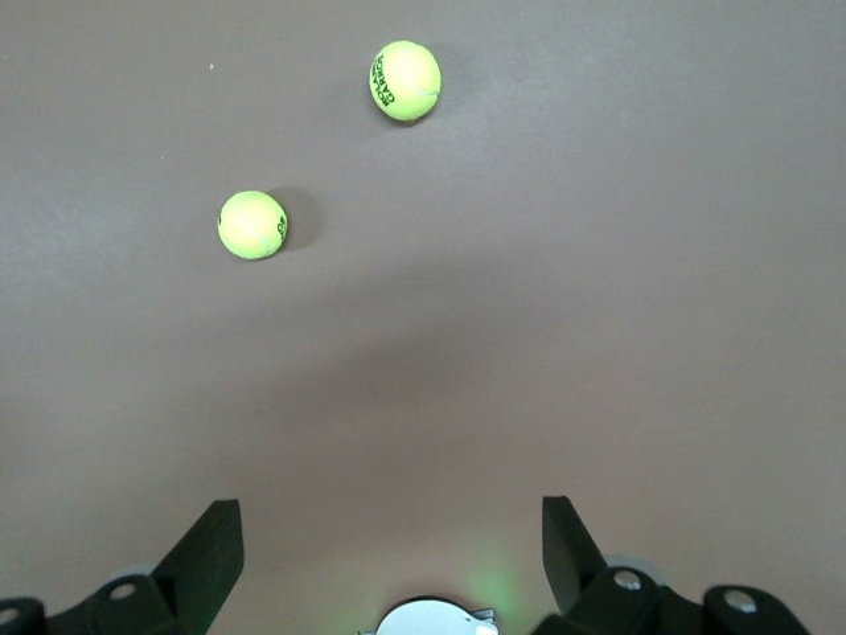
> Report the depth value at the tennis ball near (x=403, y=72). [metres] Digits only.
0.459
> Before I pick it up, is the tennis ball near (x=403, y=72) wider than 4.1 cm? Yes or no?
yes
